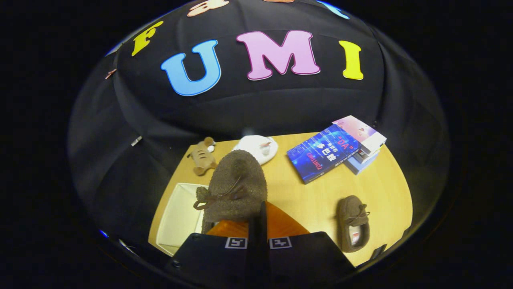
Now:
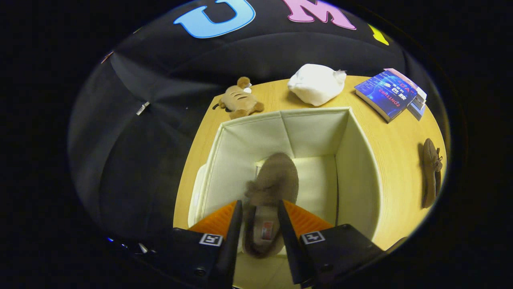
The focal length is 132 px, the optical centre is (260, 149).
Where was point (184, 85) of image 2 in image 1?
[169, 129]
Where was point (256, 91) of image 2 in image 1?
[217, 149]
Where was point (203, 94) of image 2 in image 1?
[184, 139]
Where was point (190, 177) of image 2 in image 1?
[165, 204]
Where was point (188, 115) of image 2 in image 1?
[170, 153]
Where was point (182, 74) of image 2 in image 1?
[168, 120]
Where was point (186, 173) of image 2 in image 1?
[163, 201]
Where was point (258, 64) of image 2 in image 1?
[223, 123]
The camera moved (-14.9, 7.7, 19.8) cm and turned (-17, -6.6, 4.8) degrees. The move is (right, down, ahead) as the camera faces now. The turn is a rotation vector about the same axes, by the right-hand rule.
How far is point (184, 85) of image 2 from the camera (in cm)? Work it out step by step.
Same point in image 1: (169, 129)
Lens distortion: too large to triangulate
Depth ≈ 56.6 cm
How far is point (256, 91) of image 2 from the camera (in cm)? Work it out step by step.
Same point in image 1: (217, 149)
Lens distortion: too large to triangulate
Depth ≈ 50.1 cm
